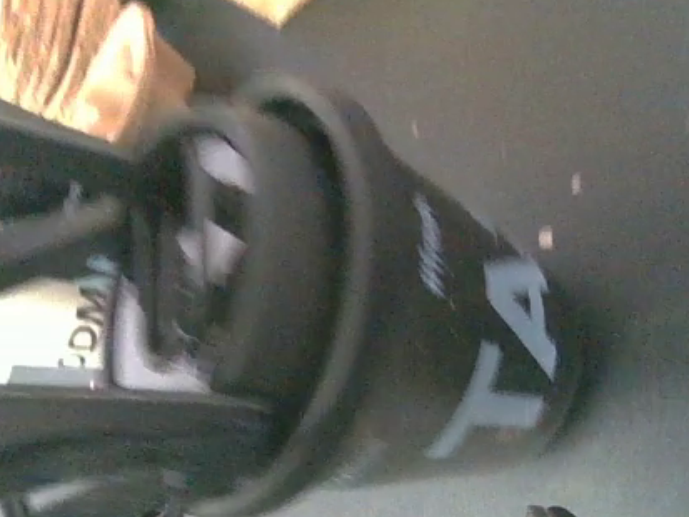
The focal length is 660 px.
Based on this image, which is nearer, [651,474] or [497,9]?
[651,474]

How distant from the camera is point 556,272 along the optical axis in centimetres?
18.6

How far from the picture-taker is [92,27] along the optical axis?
464 millimetres

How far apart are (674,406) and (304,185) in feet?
0.344

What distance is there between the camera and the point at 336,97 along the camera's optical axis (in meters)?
0.119

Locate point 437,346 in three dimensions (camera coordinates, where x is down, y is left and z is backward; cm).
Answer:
(1.6, -1.6, -11.5)

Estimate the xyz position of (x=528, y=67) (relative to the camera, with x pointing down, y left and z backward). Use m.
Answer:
(-0.061, -0.059, -0.215)

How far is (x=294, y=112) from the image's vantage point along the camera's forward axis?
0.403 feet

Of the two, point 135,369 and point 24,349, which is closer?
point 135,369

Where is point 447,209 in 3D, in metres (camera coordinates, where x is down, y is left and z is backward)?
(-0.009, -0.020, -0.130)

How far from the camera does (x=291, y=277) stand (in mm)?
102

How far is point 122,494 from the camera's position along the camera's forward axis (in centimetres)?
10.2

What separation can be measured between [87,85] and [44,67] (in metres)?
0.029

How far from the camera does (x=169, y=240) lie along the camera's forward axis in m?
0.142

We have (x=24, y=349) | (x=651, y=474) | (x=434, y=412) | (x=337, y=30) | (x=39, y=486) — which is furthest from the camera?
(x=24, y=349)

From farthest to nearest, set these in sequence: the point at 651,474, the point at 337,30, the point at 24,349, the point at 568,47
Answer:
the point at 24,349 → the point at 337,30 → the point at 568,47 → the point at 651,474

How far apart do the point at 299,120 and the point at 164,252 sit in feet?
0.142

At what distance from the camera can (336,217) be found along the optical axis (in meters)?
0.109

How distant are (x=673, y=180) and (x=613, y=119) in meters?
0.028

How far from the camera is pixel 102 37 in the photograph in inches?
18.39

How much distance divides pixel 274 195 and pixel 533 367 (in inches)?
2.94

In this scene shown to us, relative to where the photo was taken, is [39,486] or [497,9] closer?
[39,486]

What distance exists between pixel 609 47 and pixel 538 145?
3.3cm
